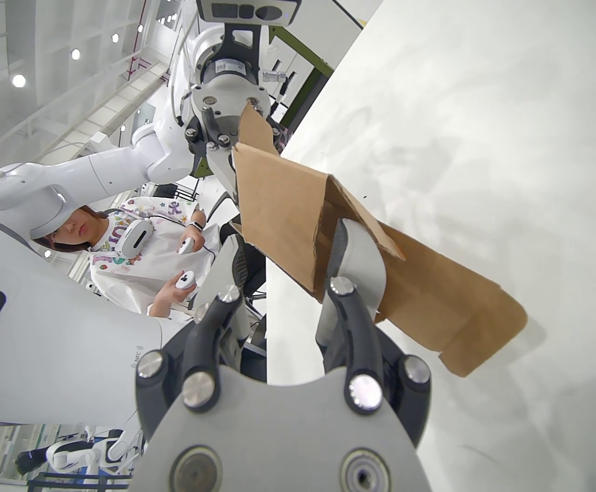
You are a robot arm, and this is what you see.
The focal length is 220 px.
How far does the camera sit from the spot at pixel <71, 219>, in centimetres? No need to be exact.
around 67 centimetres
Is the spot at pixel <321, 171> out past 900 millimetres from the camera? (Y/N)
N
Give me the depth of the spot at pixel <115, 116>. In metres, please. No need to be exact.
around 4.78 metres
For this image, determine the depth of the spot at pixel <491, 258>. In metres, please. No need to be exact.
around 0.16 metres
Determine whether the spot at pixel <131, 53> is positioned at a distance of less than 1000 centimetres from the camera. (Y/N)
Y
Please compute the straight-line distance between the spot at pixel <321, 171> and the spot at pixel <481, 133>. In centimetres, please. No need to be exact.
around 26 centimetres
